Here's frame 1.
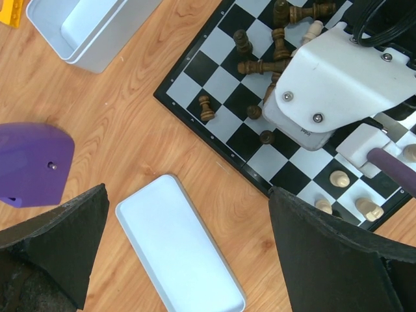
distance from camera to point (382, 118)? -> Around 28.4cm.
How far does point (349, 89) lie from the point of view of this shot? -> The camera is 14.1cm from point (349, 89).
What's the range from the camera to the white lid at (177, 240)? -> Somewhere near 36.1cm.
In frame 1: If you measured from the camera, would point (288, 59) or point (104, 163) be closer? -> Point (288, 59) is nearer.
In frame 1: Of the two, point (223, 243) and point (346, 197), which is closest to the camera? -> Looks like point (346, 197).
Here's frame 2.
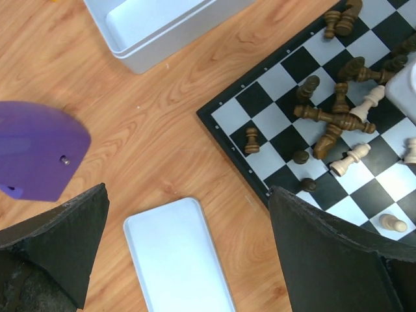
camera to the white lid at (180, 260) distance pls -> Around 33.8cm.
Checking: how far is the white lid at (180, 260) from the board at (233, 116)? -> Somewhere around 18.4cm.
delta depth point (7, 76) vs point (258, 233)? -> I'd say 5.8cm.
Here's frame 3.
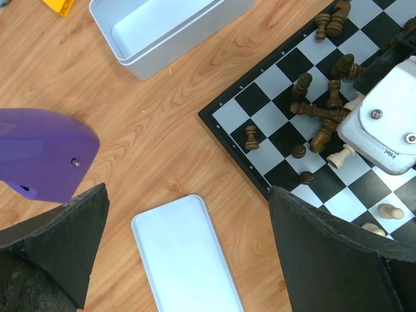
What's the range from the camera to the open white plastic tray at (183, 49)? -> I'd estimate 36.7cm.
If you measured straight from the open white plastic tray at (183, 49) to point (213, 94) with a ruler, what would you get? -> Straight line: 7.1cm.
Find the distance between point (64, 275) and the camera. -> It's about 9.3cm away.
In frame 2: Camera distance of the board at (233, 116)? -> It's roughly 32.6cm from the lens.
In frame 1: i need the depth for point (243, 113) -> Depth: 32.0cm.
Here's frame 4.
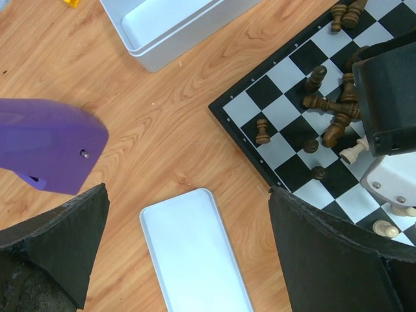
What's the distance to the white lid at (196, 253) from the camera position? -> 34.8cm from the camera.
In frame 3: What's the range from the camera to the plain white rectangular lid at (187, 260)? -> Maybe 34.9cm.
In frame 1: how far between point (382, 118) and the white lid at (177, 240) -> It's about 26.8cm.
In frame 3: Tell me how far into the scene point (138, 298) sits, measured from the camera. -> 35.7cm.
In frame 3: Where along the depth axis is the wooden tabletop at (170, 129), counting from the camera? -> Its depth is about 37.2cm.
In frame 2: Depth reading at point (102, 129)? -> I'd estimate 36.4cm.
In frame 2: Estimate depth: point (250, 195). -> 33.4cm.
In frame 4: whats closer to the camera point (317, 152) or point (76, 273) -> Point (76, 273), by the look of it.
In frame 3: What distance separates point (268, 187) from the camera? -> 33.0cm from the camera.
